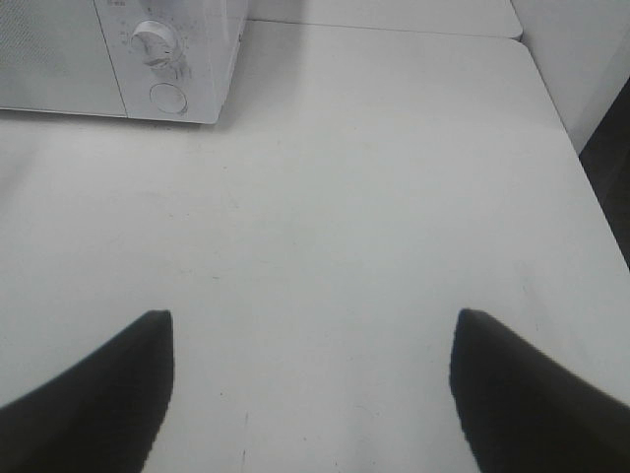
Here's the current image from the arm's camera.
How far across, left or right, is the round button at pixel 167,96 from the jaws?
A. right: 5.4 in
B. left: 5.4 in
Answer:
B
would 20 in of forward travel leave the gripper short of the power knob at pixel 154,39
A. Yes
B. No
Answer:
B
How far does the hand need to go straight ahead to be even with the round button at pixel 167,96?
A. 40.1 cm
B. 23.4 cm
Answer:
A
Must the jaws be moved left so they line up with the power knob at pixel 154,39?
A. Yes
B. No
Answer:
A
